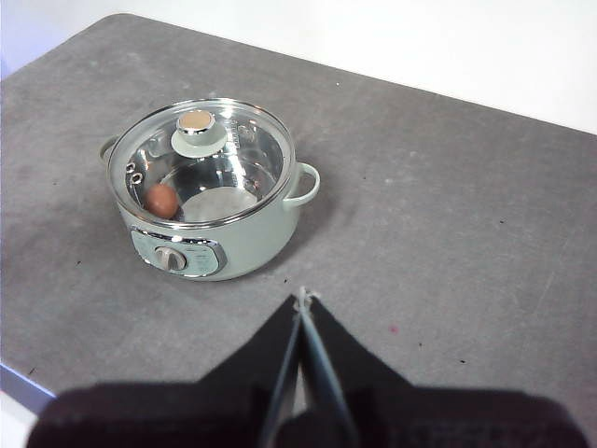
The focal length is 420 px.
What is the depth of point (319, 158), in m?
0.73
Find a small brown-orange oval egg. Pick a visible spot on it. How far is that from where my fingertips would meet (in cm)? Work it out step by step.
Where the fingertips would meet: pixel (305, 303), depth ≈ 13.4 cm
Small brown-orange oval egg: pixel (163, 200), depth ≈ 57.2 cm
Forward = object depth − fingertip depth = 57.2 − 13.4 = 43.8 cm
Right of the fingertips ≈ -19.3 cm
Down from the fingertips ≈ -5.7 cm
Total distance = √(forward² + right² + down²) = √(43.8² + (-19.3)² + (-5.7)²) = 48.2 cm
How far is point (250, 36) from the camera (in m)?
0.94
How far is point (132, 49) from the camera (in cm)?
92.9
